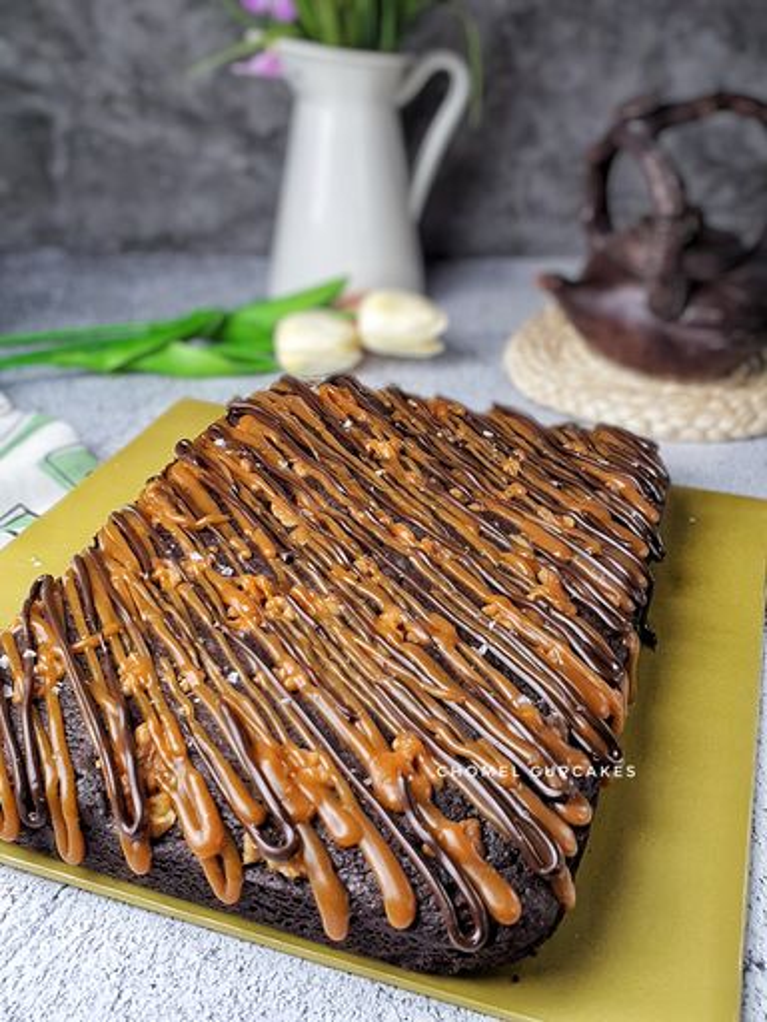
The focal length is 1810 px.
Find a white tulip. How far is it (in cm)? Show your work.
Position in the image: (400, 324)
Edges: (358, 314), (440, 334)
Span in the image = sqrt((440 - 358)^2 + (334 - 314)^2) = 84 px
Actual span: about 6.5 cm
Depth = focal length * actual span / span in the image = 1810 * 6.5 / 84 = 140.1 cm
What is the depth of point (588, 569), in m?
1.064
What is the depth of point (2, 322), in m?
1.491
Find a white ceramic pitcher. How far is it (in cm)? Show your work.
Position in the image: (358, 164)
Edges: (336, 274), (380, 54)
Span in the image = sqrt((380 - 336)^2 + (274 - 54)^2) = 224 px
Actual span: about 18.1 cm
Depth = focal length * actual span / span in the image = 1810 * 18.1 / 224 = 146.3 cm
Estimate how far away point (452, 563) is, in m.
1.057
